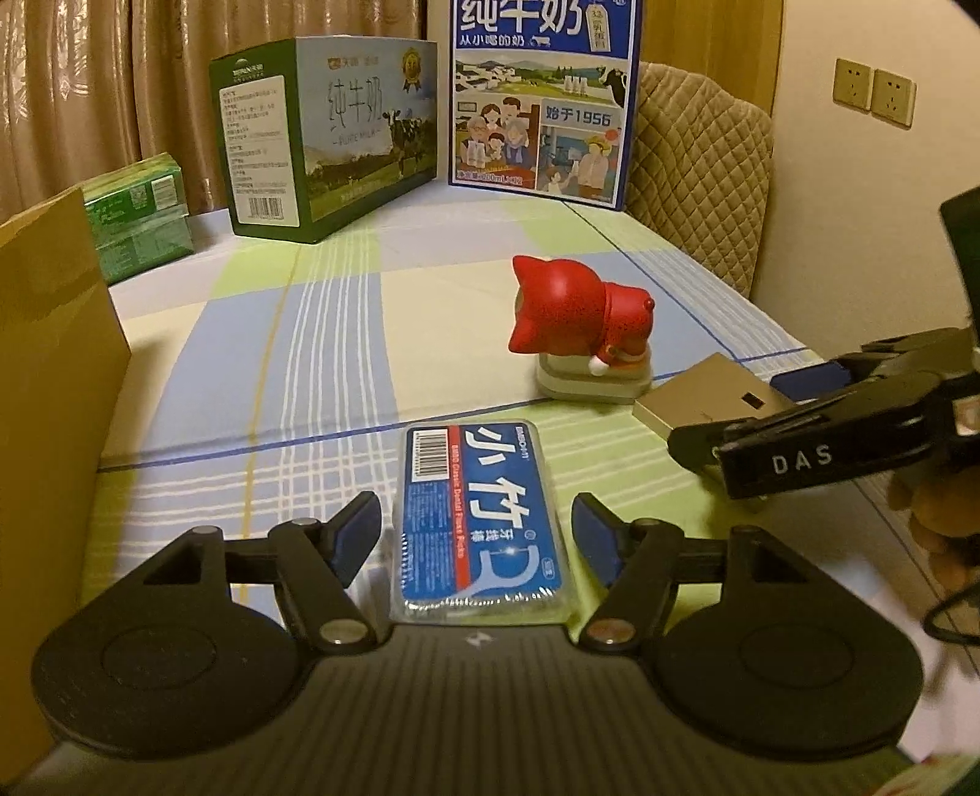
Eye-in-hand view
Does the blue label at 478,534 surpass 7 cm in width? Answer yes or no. no
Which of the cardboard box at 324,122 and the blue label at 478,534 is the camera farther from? the cardboard box
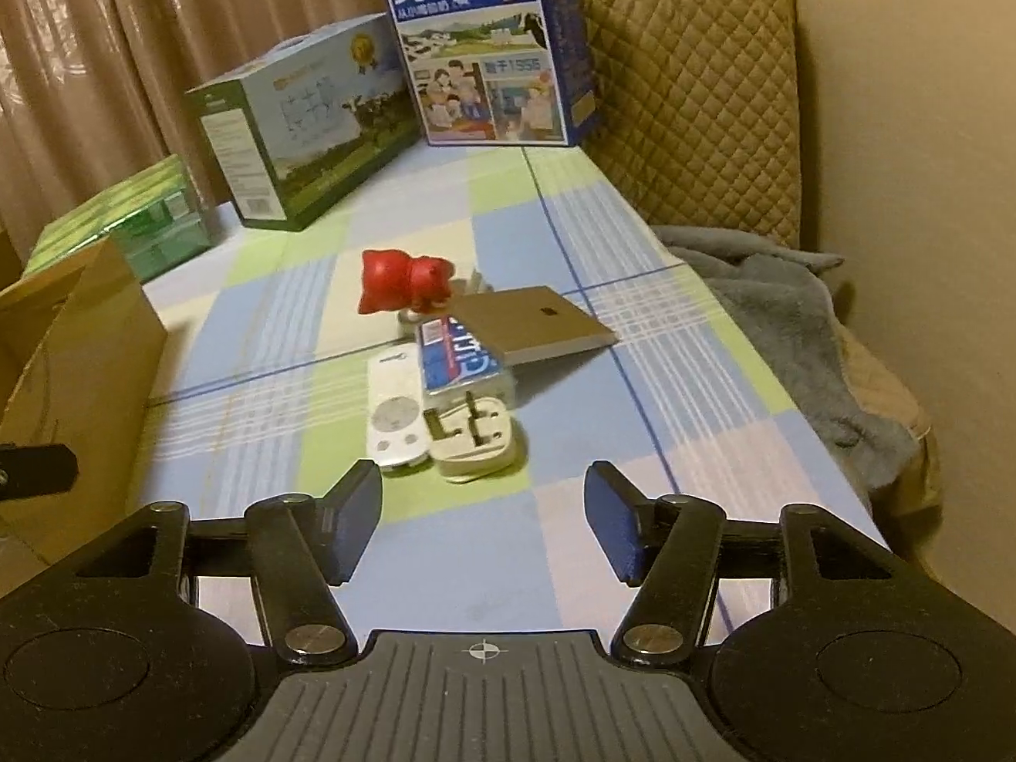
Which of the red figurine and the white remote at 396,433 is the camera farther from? the red figurine
